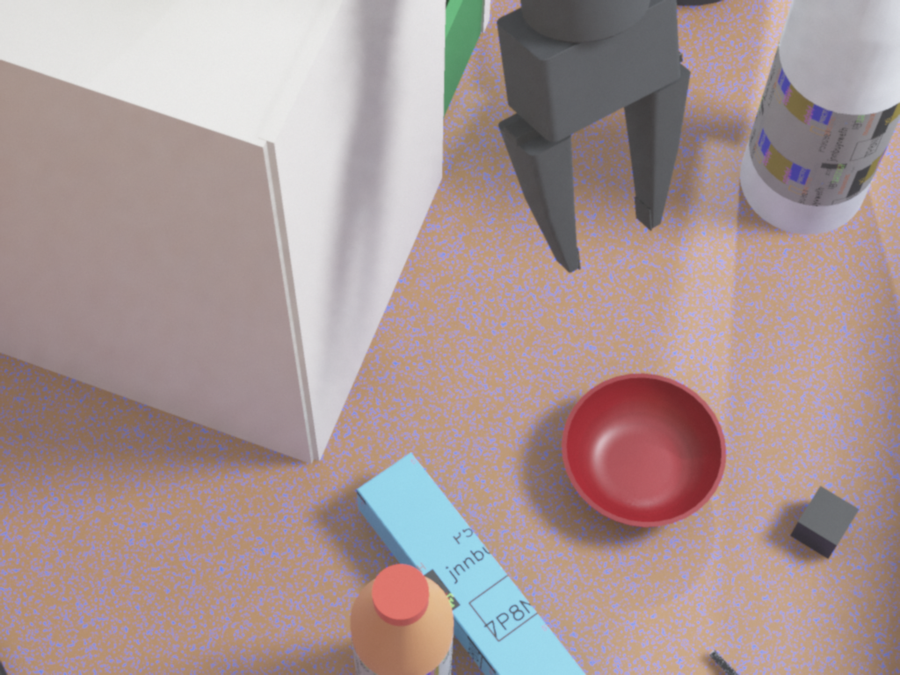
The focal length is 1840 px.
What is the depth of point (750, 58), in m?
1.322
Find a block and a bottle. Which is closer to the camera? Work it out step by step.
Block: at (824, 522), depth ~ 114.5 cm
Bottle: at (402, 625), depth ~ 96.8 cm
Comparison: 96.8 < 114.5
Answer: bottle
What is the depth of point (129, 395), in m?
1.197
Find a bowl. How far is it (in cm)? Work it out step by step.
Position in the image: (643, 450)
Opposite edges: (587, 393), (701, 506)
Span in the image = sqrt((701 - 587)**2 + (506 - 393)**2) = 161 px
Actual span ~ 10.2 cm
Distance = focal length * actual span / span in the image = 1840 * 10.2 / 161 = 116.6 cm
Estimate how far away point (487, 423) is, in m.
1.200
